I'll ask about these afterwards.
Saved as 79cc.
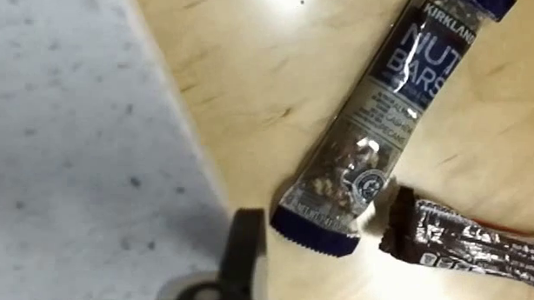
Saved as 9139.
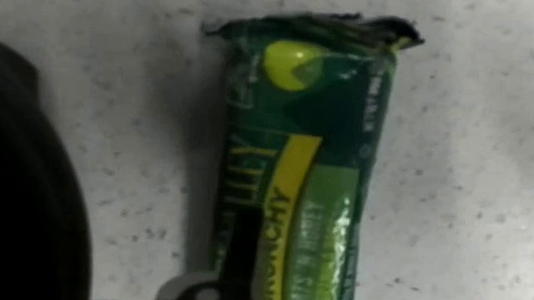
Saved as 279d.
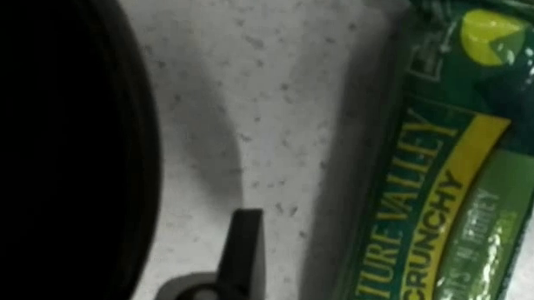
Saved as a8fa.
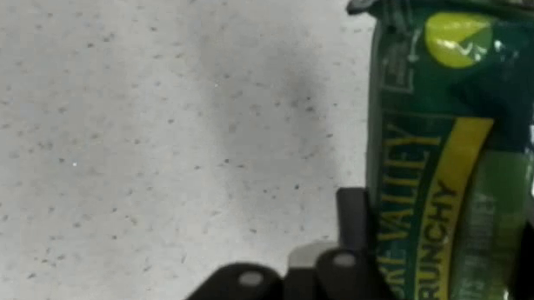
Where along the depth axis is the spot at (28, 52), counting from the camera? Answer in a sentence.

In camera coordinates, the spot at (28, 52) has a depth of 26.0 centimetres.

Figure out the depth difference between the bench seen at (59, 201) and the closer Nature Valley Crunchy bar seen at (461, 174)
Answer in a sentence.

The bench seen at (59, 201) is farther from the camera than the Nature Valley Crunchy bar seen at (461, 174) by 13.7 centimetres.

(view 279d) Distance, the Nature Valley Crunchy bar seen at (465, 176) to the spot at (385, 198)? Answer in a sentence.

In the real scene, the Nature Valley Crunchy bar seen at (465, 176) and the spot at (385, 198) are separated by 1.9 centimetres, point to point.

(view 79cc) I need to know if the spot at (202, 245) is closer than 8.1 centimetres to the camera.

no

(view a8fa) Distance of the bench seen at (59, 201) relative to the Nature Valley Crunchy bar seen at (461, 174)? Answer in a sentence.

The 3D distance between the Nature Valley Crunchy bar seen at (461, 174) and the bench seen at (59, 201) comes to 18.9 centimetres.

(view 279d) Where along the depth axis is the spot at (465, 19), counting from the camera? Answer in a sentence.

The image puts the spot at (465, 19) at a depth of 13.5 centimetres.

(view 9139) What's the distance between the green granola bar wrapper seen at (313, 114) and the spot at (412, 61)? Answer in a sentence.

The straight-line distance between the green granola bar wrapper seen at (313, 114) and the spot at (412, 61) is 3.8 centimetres.

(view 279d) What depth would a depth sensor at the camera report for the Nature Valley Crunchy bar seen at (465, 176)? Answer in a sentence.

Relative to the camera, the Nature Valley Crunchy bar seen at (465, 176) sits at a depth of 14.3 centimetres.

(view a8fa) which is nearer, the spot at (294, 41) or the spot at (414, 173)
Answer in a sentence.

Of the spot at (294, 41) and the spot at (414, 173), the camera is closer to the spot at (414, 173).

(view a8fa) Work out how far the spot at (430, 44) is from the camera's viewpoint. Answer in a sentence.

The spot at (430, 44) has a depth from the camera of 12.7 centimetres.

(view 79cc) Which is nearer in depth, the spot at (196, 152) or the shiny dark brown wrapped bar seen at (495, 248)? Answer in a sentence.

In the depth comparison of the spot at (196, 152) and the shiny dark brown wrapped bar seen at (495, 248), the closer one is the spot at (196, 152).

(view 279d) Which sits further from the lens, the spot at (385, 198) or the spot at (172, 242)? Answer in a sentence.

Comparing how far the spot at (172, 242) and the spot at (385, 198) are from the camera, the farther is the spot at (172, 242).

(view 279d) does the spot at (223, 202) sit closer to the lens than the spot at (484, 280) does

no

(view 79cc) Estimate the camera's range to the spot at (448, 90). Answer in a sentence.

The distance between the camera and the spot at (448, 90) comes out to 32.2 centimetres.

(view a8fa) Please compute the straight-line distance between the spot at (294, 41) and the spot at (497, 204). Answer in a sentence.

The distance of the spot at (294, 41) from the spot at (497, 204) is about 13.3 centimetres.

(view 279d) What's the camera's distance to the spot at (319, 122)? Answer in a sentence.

The spot at (319, 122) appears at a camera distance of 16.7 centimetres.

